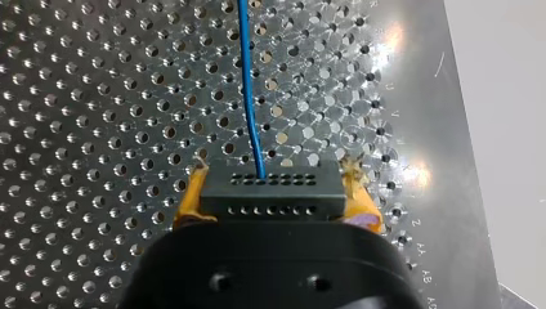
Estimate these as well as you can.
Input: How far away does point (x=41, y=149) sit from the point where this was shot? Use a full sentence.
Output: The distance between the lens and point (x=41, y=149) is 29.8 centimeters.
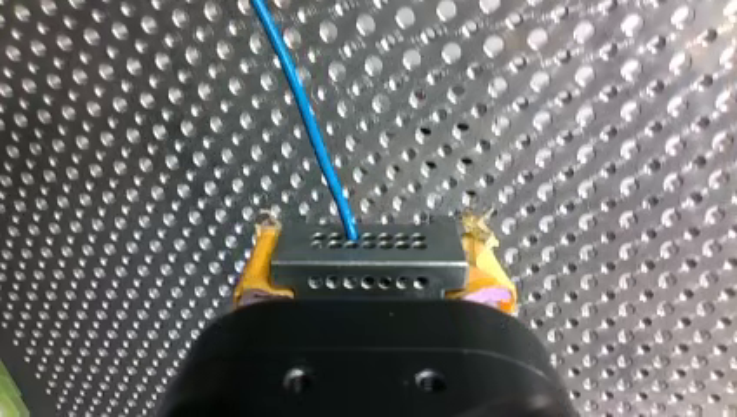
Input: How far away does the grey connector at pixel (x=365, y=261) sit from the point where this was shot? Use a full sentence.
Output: The distance between the lens and the grey connector at pixel (x=365, y=261) is 10.8 centimeters.
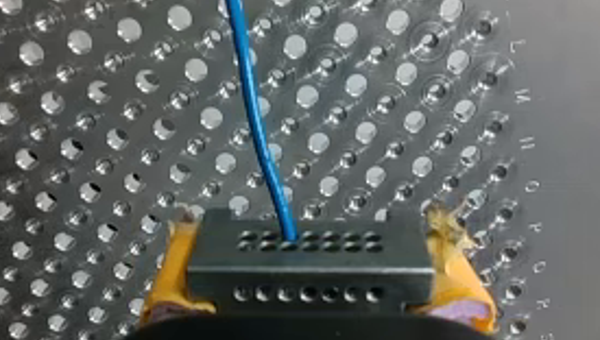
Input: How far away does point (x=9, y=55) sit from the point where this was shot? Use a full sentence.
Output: The distance between the lens and point (x=9, y=55) is 26.6 centimeters.
